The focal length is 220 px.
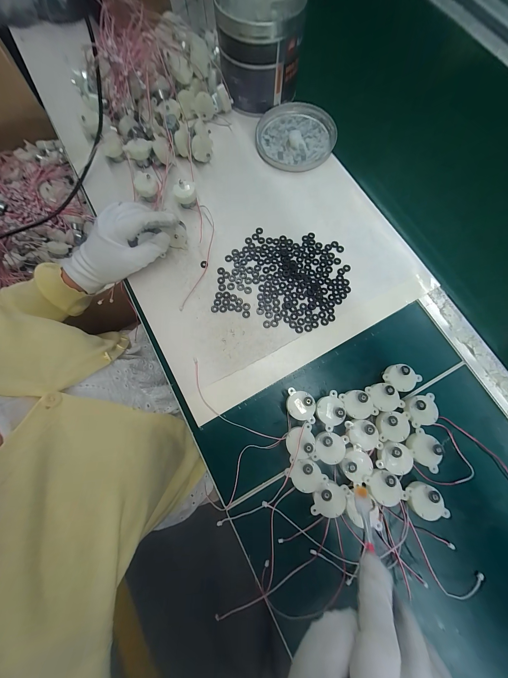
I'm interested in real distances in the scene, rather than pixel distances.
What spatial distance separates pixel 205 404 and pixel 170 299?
15.3cm

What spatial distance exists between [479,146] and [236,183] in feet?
2.320

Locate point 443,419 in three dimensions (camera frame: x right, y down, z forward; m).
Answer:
(0.231, 0.098, 0.273)

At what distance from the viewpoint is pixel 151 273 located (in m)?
0.324

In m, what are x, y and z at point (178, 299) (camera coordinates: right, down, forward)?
(-0.105, -0.055, 0.314)

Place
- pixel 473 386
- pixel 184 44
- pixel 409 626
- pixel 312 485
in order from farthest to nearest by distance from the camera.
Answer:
pixel 184 44 → pixel 473 386 → pixel 312 485 → pixel 409 626

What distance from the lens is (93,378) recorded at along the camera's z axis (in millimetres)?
231

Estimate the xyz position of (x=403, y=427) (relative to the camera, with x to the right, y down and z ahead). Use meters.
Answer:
(0.168, 0.099, 0.251)

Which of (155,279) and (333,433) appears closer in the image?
(333,433)

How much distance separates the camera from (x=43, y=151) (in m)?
0.480

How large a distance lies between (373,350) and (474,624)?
290 mm

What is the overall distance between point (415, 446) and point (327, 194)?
362 mm

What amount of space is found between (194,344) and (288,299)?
14.2cm

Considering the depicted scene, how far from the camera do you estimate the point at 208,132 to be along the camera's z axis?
361mm

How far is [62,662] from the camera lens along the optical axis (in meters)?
0.137

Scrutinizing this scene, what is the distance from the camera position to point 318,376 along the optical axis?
290mm

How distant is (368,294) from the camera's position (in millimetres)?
312

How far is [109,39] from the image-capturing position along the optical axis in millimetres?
290

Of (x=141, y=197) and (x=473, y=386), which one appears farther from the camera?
(x=141, y=197)

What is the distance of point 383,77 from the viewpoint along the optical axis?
0.644 metres

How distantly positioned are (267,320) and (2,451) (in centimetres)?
26.2

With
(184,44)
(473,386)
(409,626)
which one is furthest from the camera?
(184,44)

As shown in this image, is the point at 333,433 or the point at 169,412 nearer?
the point at 333,433
